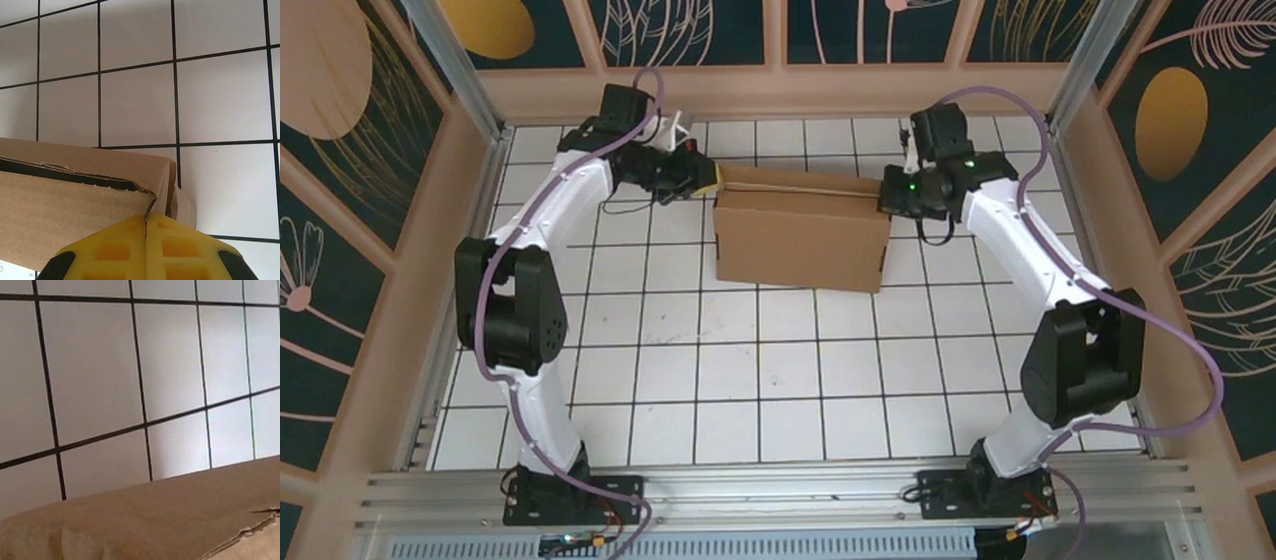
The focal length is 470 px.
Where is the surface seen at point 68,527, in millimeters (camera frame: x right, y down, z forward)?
(-16, 23, 99)

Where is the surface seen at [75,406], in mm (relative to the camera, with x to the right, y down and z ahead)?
(-46, -9, 329)

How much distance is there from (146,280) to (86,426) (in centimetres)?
14.0

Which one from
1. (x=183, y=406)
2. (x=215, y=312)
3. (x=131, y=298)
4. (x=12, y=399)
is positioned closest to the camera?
(x=12, y=399)

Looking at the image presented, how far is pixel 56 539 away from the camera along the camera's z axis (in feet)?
0.33

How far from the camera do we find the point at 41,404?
0.997 ft

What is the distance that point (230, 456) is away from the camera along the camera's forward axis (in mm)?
511

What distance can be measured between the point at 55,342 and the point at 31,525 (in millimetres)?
225

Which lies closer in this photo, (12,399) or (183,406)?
(12,399)

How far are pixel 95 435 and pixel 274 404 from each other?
1.084ft

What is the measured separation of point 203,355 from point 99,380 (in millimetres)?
154

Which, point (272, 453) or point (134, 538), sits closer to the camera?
point (134, 538)

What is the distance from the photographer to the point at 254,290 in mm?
558

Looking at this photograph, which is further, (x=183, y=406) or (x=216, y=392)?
(x=216, y=392)

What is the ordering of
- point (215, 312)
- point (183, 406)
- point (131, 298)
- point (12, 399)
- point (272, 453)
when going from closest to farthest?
point (12, 399) < point (131, 298) < point (183, 406) < point (215, 312) < point (272, 453)

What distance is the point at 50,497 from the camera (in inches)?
12.11

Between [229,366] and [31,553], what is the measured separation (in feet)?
1.41

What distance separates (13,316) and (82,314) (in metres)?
0.06

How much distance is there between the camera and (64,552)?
0.10 m

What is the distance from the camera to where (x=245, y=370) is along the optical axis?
0.54 meters

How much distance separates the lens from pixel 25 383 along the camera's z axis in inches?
11.55

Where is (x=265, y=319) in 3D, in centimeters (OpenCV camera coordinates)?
(14.7, -11.8, 58.2)

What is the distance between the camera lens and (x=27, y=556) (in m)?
0.11
